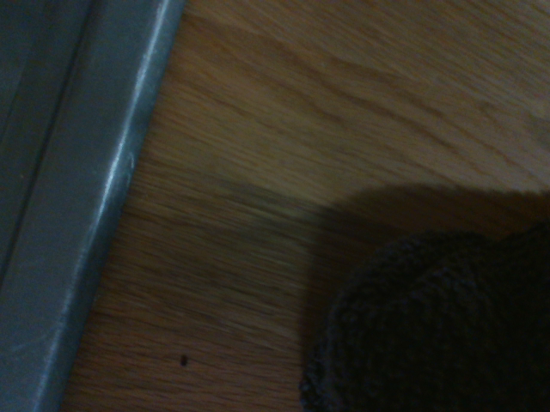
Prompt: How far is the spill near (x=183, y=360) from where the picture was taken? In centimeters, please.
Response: The depth is 16.8 centimeters.

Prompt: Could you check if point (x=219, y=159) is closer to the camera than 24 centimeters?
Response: yep

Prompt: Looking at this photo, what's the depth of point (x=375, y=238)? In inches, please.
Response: Point (x=375, y=238) sits about 6.8 inches away.

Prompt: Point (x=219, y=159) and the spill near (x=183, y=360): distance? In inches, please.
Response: Close to 2.6 inches.

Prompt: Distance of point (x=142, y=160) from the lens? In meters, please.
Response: 0.171 meters or so.

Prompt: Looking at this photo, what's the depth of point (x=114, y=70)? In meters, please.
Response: Approximately 0.161 meters.

